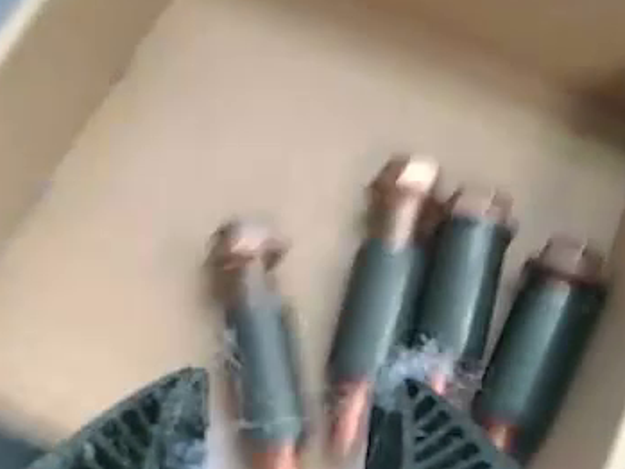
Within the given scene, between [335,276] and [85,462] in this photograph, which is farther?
[335,276]

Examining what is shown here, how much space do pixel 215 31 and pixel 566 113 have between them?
0.101 meters

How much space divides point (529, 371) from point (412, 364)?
26 millimetres

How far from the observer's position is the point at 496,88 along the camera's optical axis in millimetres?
229

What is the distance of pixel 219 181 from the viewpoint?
0.216m

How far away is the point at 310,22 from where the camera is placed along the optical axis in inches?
9.18

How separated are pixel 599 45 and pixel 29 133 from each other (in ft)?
0.474

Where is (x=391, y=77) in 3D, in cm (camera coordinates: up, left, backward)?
(4.4, -2.2, -22.9)

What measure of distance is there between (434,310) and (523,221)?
0.043m

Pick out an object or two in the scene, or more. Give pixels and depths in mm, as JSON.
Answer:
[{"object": "cardboard box", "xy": [40, 113], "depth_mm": 193}]

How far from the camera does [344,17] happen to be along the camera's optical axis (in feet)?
0.769

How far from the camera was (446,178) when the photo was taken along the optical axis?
0.219 m

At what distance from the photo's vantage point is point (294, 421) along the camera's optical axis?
7.19 inches

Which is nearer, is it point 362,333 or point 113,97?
point 362,333

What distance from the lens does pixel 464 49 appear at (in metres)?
0.233

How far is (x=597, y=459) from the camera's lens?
0.153 metres

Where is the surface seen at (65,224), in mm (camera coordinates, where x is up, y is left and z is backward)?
(3, 65, -209)

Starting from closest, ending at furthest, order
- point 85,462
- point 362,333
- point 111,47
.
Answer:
point 85,462 → point 362,333 → point 111,47
